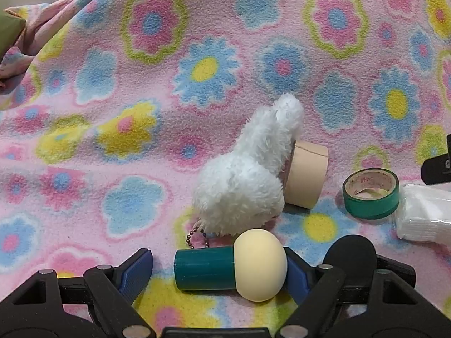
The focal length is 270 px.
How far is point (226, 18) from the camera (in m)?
0.212
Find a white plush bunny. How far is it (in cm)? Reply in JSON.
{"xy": [243, 188], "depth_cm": 14.0}
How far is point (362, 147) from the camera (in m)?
0.220
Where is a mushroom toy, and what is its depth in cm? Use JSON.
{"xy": [232, 273], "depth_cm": 12.7}
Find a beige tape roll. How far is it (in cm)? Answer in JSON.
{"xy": [307, 177], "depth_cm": 17.1}
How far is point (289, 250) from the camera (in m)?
0.132
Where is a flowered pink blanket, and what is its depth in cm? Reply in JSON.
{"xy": [107, 138], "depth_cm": 21.1}
